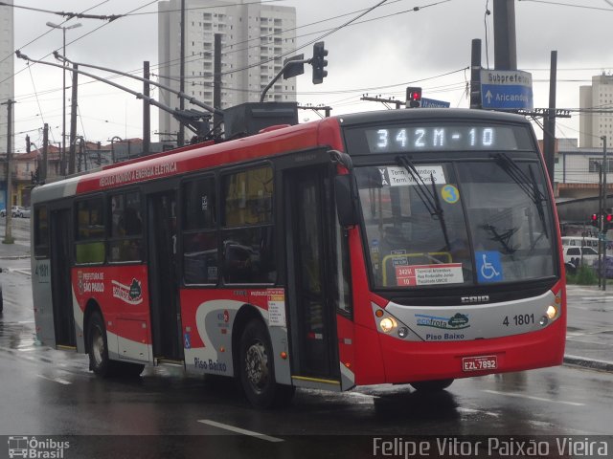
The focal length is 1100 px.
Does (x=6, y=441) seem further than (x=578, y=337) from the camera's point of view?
No

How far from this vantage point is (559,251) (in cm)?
1080

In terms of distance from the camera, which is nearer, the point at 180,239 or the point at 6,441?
the point at 6,441

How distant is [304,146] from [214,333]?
290cm

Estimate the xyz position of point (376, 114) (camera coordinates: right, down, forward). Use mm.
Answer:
(687, -1126, 10695)

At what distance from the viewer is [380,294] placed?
10117 millimetres

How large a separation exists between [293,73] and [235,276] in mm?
13663

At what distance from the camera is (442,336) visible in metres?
10.2

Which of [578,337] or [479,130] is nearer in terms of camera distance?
[479,130]

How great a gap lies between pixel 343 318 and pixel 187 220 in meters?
3.63

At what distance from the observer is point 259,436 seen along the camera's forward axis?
32.6 ft

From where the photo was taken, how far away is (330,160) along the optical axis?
10422 millimetres

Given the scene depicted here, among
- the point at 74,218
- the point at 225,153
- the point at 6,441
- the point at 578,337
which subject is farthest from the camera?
the point at 578,337

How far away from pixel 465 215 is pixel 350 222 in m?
1.15

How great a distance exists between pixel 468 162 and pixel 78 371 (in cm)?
895

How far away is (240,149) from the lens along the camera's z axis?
12289 millimetres

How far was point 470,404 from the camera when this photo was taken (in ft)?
39.0

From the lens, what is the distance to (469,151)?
10.8 m

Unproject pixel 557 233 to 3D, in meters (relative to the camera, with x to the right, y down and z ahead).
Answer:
(2.49, 0.04, 10.85)

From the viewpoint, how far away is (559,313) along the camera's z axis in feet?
35.4

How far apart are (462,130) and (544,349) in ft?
7.52

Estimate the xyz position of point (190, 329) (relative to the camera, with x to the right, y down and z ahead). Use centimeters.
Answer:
(-142, 122, 1341)

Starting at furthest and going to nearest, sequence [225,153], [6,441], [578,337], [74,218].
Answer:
[578,337] → [74,218] → [225,153] → [6,441]
